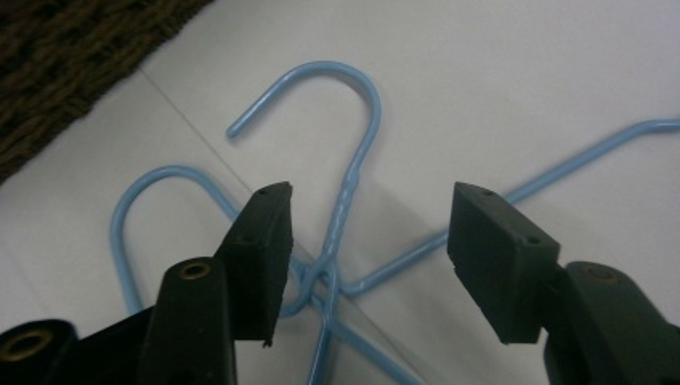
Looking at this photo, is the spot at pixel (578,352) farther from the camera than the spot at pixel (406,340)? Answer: No.
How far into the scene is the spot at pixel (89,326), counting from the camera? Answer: 13.6 cm.
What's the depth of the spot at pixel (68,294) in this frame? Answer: 13.9 cm.
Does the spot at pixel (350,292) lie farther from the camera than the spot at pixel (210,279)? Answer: Yes.
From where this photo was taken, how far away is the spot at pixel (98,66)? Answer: 14.5 cm.
